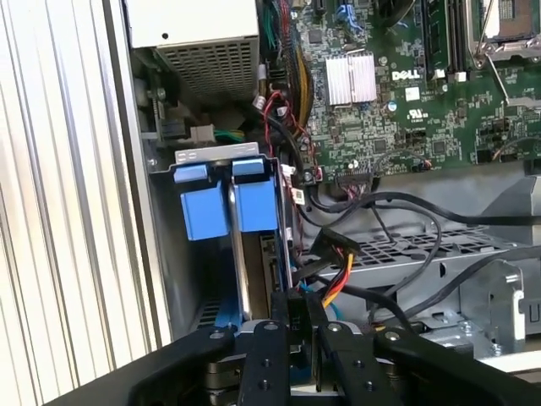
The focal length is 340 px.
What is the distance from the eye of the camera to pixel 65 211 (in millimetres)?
333

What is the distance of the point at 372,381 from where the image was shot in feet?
0.26

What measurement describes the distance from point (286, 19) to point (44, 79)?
0.802ft

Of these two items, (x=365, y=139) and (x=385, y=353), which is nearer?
(x=385, y=353)

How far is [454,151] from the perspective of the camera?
32.2cm

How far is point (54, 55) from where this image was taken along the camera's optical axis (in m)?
0.32

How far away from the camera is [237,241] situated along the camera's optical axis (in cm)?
18.7

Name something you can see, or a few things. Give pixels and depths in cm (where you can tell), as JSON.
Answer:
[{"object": "yellow-and-red wire", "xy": [345, 277]}, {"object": "disk", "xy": [205, 213], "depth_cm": 17.9}]

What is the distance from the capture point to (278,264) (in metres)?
0.19

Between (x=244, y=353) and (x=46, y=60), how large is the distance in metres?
0.35

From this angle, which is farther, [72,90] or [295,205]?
[72,90]

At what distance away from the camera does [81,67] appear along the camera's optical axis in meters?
0.32

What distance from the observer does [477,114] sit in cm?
31.9

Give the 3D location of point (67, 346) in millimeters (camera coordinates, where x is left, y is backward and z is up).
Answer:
(215, -348, -147)

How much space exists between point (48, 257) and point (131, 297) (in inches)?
3.62

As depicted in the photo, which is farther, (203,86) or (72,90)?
(72,90)

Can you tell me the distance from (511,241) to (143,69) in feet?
0.96

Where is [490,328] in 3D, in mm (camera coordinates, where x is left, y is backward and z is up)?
(-142, -213, -78)
